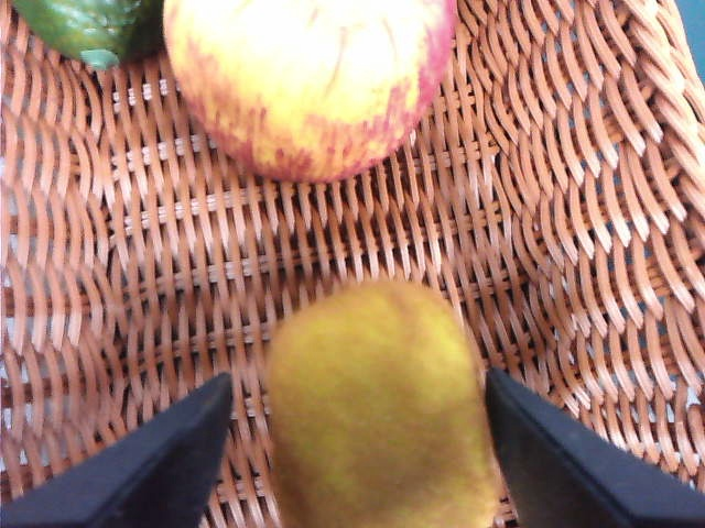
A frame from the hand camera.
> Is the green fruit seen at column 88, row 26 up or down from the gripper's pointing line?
up
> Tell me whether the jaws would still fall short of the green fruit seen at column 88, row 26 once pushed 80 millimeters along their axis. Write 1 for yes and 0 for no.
0
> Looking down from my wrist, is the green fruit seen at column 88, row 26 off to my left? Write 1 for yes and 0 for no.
1
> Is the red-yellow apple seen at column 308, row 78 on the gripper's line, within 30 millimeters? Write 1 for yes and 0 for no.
0
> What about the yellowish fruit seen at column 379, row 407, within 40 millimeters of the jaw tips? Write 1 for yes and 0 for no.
1
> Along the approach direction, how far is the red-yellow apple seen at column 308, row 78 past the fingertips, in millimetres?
6 millimeters
